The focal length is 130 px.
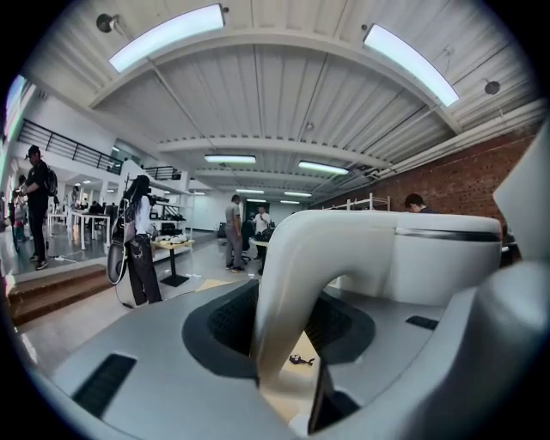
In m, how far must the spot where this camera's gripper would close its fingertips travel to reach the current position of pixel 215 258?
3.809

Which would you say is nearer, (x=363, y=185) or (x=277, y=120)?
(x=277, y=120)

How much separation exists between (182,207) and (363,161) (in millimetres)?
4927

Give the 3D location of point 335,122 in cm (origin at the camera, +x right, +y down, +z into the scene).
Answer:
(96.1, -158.5, 175.3)

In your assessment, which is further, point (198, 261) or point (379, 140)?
point (198, 261)

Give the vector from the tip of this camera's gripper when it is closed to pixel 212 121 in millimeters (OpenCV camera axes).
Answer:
(-1151, -1762, 1729)

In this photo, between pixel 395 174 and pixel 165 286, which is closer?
pixel 165 286

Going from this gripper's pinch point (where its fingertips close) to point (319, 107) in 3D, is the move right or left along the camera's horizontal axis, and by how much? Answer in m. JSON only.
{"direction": "right", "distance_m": 0.602}

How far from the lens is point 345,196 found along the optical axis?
4529 millimetres

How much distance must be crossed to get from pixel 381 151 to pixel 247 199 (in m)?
4.644

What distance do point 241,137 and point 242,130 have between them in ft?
0.736

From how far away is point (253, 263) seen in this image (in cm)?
328.3

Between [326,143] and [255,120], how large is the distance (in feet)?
4.841

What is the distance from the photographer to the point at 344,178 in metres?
3.797

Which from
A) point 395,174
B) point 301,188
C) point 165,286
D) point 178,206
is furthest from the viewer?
point 301,188

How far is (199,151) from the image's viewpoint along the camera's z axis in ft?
9.332

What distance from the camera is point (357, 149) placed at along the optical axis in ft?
7.816

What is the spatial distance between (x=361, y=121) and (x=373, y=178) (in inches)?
71.47

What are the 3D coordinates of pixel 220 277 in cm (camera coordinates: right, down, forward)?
(-112.9, 117.4, 232.0)

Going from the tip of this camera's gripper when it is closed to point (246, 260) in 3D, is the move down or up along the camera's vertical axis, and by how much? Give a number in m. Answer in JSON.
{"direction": "down", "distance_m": 1.091}

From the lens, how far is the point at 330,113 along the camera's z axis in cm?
156.9

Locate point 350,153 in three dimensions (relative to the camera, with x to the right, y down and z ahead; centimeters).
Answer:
(161.1, -143.6, 248.0)

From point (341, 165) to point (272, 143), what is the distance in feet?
6.766

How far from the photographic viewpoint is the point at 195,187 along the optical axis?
4.528 meters

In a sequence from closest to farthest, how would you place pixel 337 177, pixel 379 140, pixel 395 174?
pixel 379 140 → pixel 395 174 → pixel 337 177

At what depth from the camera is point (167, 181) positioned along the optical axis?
4.354 m

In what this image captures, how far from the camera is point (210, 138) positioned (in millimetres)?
2312
